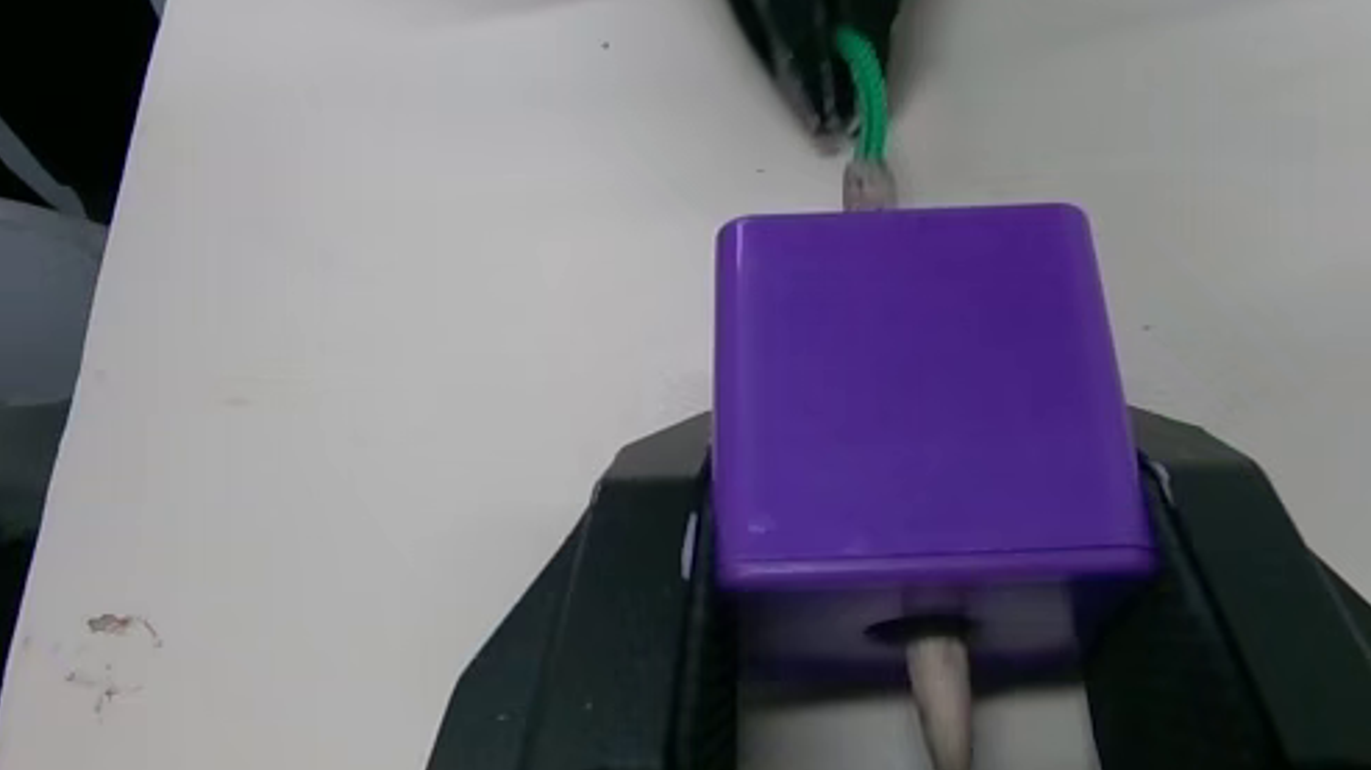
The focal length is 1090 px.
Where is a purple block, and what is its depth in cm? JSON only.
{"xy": [924, 454], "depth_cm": 7.5}
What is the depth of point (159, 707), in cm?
9.5
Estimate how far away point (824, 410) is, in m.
0.077
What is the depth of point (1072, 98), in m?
0.120
